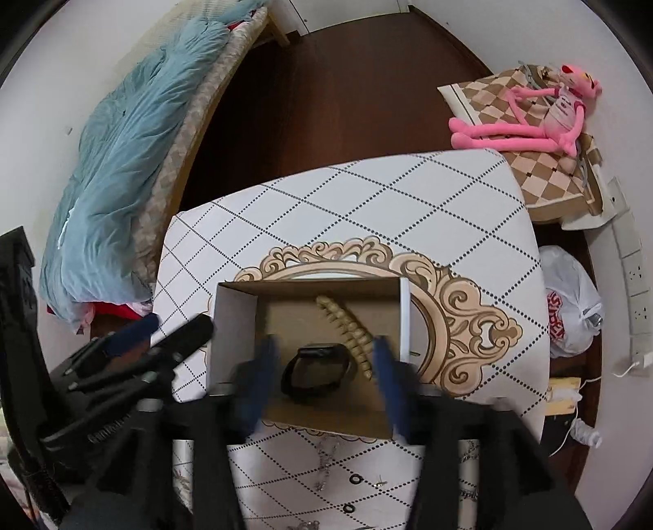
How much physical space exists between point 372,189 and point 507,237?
16.1cm

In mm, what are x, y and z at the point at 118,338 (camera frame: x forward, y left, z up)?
(147, 166, -49)

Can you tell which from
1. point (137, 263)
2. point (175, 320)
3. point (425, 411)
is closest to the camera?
point (425, 411)

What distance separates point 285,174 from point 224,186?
338 millimetres

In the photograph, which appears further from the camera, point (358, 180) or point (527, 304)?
point (358, 180)

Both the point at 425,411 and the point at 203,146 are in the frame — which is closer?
the point at 425,411

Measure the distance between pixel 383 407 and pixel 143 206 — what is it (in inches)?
24.71

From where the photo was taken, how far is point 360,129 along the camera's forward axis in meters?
0.872

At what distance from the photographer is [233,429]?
0.221 ft

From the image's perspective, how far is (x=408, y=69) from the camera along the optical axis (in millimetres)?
875

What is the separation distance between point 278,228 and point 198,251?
15.0 cm

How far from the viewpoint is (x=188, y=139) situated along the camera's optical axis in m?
0.575

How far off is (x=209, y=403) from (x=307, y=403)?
0.628ft

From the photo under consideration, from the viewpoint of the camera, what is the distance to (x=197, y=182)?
115.3 centimetres

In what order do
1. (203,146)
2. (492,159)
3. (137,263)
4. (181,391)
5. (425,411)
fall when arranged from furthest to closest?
(203,146), (137,263), (181,391), (492,159), (425,411)

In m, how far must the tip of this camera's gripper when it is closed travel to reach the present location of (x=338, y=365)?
0.123

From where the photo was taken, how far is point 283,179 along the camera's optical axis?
0.328 m

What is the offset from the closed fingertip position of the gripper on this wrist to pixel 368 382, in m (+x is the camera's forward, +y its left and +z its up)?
(0.098, -0.041, -0.066)

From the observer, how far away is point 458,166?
0.243 metres

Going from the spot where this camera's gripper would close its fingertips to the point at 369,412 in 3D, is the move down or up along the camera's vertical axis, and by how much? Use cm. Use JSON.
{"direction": "down", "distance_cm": 9.6}

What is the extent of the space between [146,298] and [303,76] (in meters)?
1.414

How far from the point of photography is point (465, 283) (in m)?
0.217

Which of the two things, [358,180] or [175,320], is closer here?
[358,180]

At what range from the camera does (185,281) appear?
0.356 m

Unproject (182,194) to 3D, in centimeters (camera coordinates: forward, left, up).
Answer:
(63.2, 42.3, 24.5)

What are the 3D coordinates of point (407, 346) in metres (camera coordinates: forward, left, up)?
(0.158, -0.056, -0.046)

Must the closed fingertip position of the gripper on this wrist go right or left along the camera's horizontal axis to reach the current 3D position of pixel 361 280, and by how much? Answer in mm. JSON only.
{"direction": "right", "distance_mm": 27}
